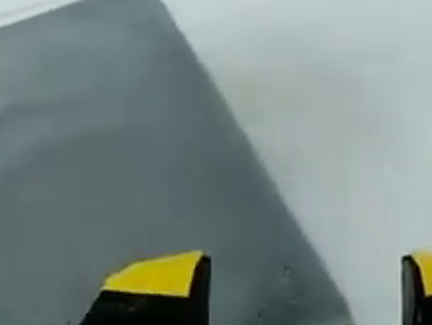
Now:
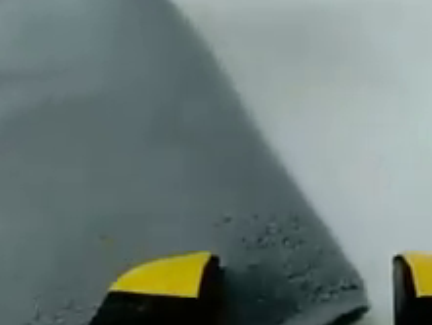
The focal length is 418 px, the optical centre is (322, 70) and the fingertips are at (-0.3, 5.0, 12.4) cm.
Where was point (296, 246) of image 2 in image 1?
[290, 273]
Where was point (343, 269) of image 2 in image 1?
[331, 293]
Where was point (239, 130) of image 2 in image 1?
[247, 171]
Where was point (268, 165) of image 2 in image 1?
[271, 203]
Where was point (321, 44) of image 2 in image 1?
[328, 92]
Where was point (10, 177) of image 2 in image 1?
[36, 202]
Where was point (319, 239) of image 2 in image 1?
[312, 268]
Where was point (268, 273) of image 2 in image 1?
[262, 294]
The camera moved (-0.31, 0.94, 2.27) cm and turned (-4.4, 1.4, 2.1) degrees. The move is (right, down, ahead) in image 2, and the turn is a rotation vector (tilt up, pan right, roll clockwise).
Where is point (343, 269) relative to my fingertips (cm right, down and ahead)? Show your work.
Same point in image 1: (331, 293)
Lens distortion: too large to triangulate
Estimated depth ≈ 13.2 cm
Right of the camera ≈ 0.7 cm
Down from the camera ≈ 6.8 cm
Offset = (right, down, depth) − fingertips = (0.7, 6.8, 13.2) − (-0.3, 5.0, 12.4) = (1.0, 1.8, 0.8) cm
Between the fingers? maybe
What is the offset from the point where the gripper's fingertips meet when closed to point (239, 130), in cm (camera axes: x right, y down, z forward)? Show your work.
Same point in image 1: (247, 171)
Lens distortion: too large to triangulate
Estimated depth ≈ 19.3 cm
Right of the camera = (x − centre x) × depth / focal length = (239 − 322) × 19.3 / 418 = -3.8 cm
Down from the camera = (y − centre y) × depth / focal length = (130 − 70) × 19.3 / 418 = 2.8 cm
Offset = (right, down, depth) − fingertips = (-3.8, 2.8, 19.3) − (-0.3, 5.0, 12.4) = (-3.5, -2.2, 6.9) cm
Between the fingers? no
